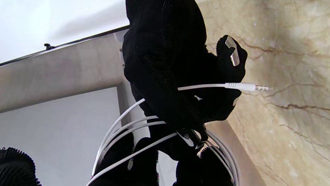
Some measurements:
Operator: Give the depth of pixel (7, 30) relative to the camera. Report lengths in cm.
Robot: That's 134.1 centimetres.
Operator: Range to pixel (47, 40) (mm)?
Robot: 1472 millimetres, roughly.
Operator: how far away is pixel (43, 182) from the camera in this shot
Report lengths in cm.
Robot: 49.9 centimetres from the camera.
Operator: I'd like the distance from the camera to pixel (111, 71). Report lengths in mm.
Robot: Somewhere near 832 millimetres.
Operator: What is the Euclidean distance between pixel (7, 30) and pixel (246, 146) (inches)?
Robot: My estimate is 68.7 inches.
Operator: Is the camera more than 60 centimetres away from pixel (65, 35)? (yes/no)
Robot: yes
